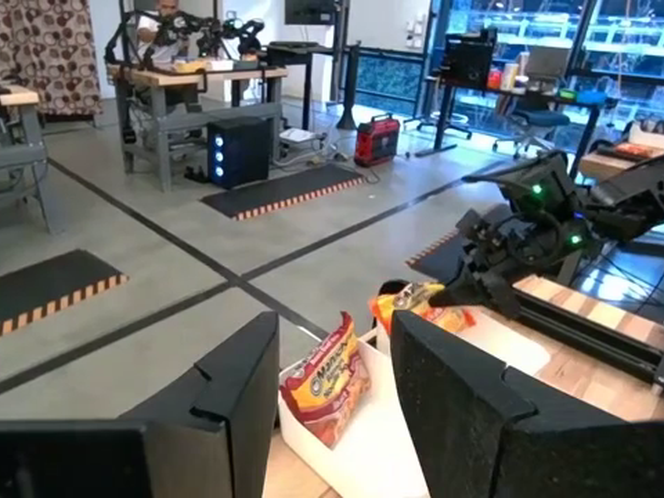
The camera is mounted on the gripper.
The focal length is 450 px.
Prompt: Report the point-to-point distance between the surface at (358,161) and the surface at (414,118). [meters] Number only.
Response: 1.28

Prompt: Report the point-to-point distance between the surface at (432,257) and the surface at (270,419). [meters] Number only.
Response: 2.61

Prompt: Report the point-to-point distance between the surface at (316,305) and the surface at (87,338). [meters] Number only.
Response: 1.00

